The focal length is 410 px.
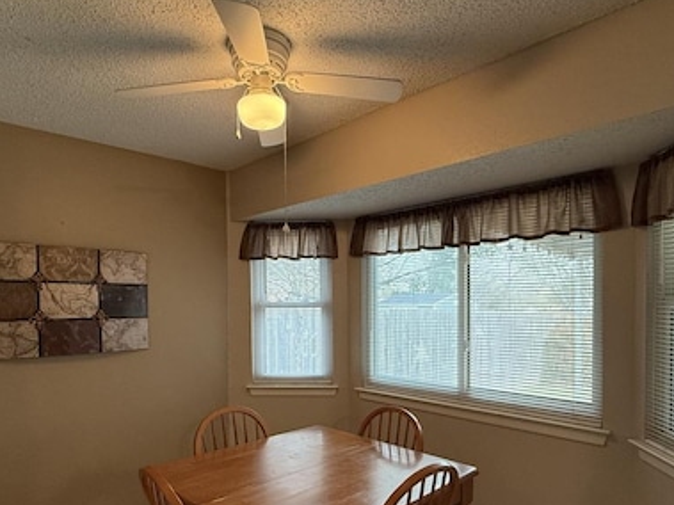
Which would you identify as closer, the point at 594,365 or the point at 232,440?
the point at 594,365

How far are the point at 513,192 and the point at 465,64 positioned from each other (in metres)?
0.76

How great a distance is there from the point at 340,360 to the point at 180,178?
1.68m

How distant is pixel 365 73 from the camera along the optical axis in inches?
73.9

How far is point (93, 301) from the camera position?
243cm

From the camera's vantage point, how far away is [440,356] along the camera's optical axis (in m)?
2.56

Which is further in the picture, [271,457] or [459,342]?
[459,342]

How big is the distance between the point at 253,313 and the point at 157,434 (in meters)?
1.04

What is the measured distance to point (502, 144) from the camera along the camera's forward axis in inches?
68.8

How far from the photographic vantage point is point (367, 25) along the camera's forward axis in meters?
1.59

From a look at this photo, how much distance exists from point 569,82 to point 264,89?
3.56ft

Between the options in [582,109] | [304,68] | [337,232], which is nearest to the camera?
[582,109]

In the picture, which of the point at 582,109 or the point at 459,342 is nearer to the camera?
the point at 582,109

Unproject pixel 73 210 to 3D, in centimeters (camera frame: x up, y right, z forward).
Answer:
(21, -152, 247)

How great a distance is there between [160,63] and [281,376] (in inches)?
82.3

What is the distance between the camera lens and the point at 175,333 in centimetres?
276

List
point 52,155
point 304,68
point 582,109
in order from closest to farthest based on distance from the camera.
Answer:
point 582,109, point 304,68, point 52,155

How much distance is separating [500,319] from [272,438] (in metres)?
1.45

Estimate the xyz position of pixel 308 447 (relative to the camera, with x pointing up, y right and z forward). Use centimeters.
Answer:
(-102, -15, 199)

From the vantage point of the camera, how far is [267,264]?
3119 mm

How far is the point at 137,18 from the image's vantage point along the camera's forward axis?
1531mm

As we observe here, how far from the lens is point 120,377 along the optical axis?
8.16 feet

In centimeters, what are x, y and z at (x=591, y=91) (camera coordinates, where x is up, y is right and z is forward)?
(53, 88, 154)
